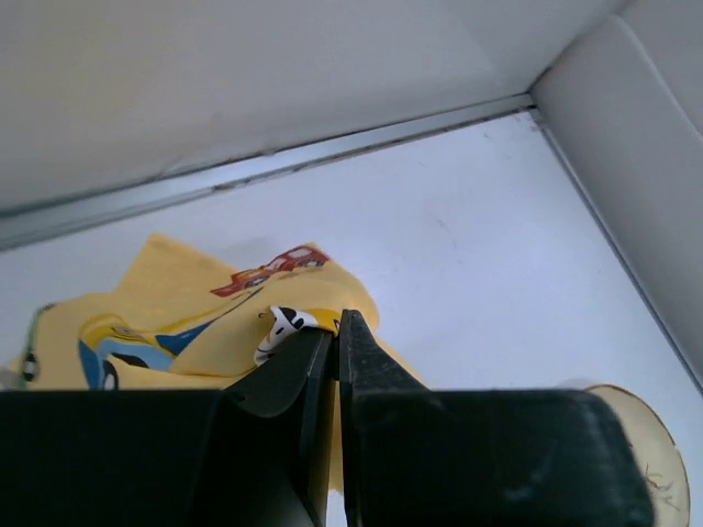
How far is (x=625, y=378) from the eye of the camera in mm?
563

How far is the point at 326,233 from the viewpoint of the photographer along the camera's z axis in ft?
1.551

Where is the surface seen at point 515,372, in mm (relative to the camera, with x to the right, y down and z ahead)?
(189, 121, 501)

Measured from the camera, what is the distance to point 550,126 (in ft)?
2.294

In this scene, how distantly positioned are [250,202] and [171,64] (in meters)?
0.161

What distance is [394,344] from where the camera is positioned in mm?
457

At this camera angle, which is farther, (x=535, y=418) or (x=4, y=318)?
(x=4, y=318)

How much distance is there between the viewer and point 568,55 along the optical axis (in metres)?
0.649

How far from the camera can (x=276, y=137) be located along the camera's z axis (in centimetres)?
48.1

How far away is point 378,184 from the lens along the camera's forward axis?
1.707 feet

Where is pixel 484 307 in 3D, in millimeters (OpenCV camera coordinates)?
(157, 46, 516)

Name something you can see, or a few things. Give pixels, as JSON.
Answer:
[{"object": "mat", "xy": [187, 296]}]

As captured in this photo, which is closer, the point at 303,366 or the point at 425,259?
the point at 303,366

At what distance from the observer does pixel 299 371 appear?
89 mm

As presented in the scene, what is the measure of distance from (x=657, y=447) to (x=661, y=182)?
0.358m

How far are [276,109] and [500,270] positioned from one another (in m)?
0.330

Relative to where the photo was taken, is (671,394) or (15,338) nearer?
(15,338)

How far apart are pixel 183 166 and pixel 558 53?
0.560 metres
